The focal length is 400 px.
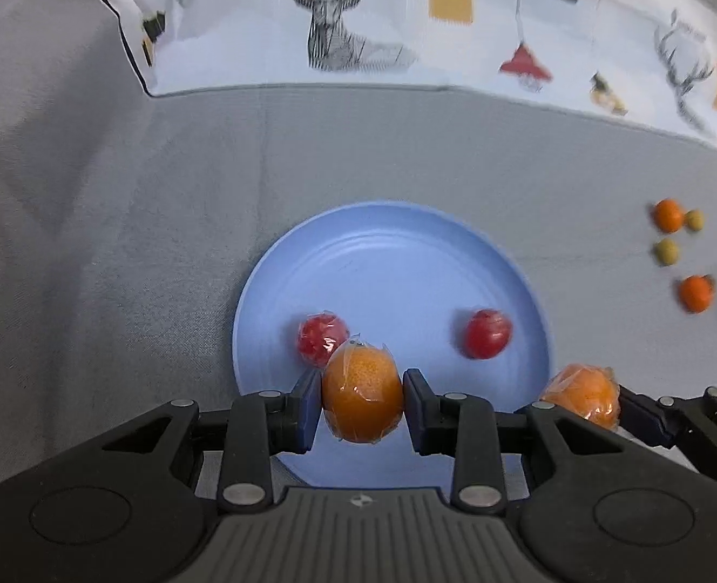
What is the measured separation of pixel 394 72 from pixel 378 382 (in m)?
0.365

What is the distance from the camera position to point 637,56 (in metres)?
0.435

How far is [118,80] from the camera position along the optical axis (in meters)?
0.267

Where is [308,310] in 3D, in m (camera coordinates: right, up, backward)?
(-0.030, -0.012, -0.244)

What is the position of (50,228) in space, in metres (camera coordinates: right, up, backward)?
(-0.195, 0.038, -0.196)

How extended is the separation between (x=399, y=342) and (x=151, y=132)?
28.2 centimetres

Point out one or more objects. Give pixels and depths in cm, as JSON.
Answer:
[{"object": "blue plate", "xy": [393, 255], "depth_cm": 27.1}, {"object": "plastic-wrapped orange", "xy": [362, 393], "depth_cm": 12.9}, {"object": "deer-and-lamp printed fabric", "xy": [431, 1], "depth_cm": 38.5}, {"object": "grey cloth", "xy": [107, 190], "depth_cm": 26.3}]

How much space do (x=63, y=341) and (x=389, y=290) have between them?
219mm

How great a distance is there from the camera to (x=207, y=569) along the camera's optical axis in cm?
4.2

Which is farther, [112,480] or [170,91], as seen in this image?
[170,91]

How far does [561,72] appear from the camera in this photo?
1.405ft

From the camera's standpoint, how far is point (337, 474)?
0.659ft

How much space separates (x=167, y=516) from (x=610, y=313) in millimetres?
329

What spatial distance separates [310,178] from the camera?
0.304 meters

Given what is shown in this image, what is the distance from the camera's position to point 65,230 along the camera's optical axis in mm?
216

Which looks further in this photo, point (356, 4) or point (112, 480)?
point (356, 4)

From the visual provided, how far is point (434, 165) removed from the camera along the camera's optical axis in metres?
0.328

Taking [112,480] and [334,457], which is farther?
[334,457]
